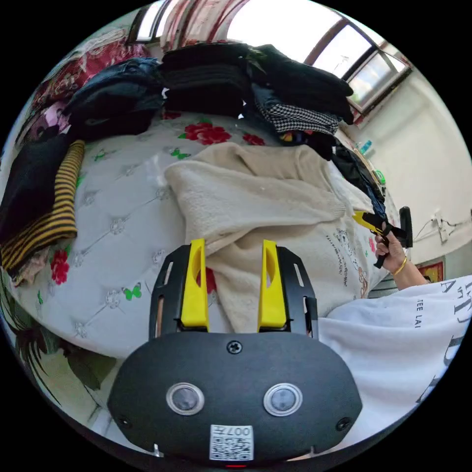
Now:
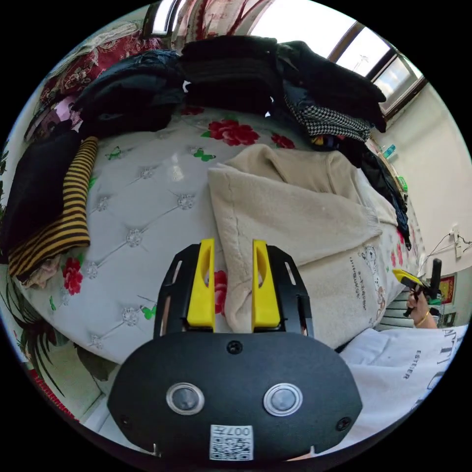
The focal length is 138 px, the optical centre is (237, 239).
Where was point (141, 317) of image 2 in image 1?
[122, 298]
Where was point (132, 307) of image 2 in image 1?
[114, 289]
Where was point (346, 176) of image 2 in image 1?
[315, 169]
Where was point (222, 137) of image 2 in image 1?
[197, 138]
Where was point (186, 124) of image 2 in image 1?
[164, 127]
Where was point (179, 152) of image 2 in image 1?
[158, 152]
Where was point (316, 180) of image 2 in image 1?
[284, 172]
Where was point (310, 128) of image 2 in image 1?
[278, 125]
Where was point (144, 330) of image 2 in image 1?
[126, 311]
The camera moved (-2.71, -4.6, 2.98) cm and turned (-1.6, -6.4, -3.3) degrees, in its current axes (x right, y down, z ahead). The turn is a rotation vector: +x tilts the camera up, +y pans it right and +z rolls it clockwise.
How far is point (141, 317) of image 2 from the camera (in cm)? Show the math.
Same point in image 1: (122, 298)
Lens distortion: too large to triangulate
Depth ≈ 19.6 cm
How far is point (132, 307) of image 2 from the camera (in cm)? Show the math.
Same point in image 1: (114, 289)
Lens distortion: too large to triangulate
Depth ≈ 19.8 cm
